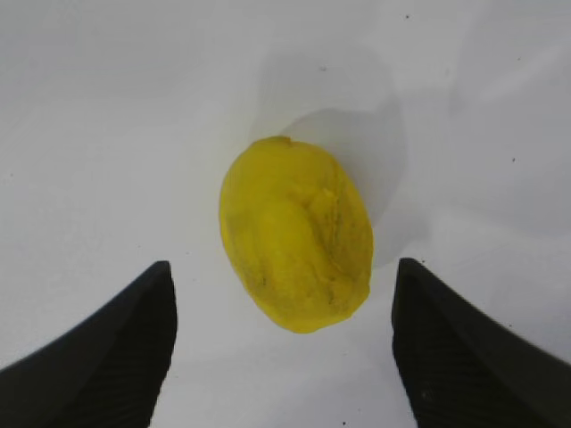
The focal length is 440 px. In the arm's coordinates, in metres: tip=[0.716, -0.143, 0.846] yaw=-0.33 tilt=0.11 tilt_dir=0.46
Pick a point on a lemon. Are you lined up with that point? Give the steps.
Lemon: at (296, 234)
Going straight down, the gripper lands at: (276, 250)
Error right in the picture ≈ 0.007 m
Error up in the picture ≈ 0.004 m
Picture right, in the arm's axes = (cos(yaw), sin(yaw)) = (cos(-0.33), sin(-0.33)) = (0.946, -0.324)
Picture up, in the arm's axes = (-sin(yaw), cos(yaw)) = (0.324, 0.946)
Move = error right × picture right + error up × picture up = 0.007 × (0.946, -0.324) + 0.004 × (0.324, 0.946) = (0.008, 0.002) m
New position = tip + move = (0.716, -0.143) + (0.008, 0.002) = (0.724, -0.141) m
Distance to move = √(0.008² + 0.002²) = 0.008 m
Lined up (within 0.02 m)? 0.008 < 0.02, so yes
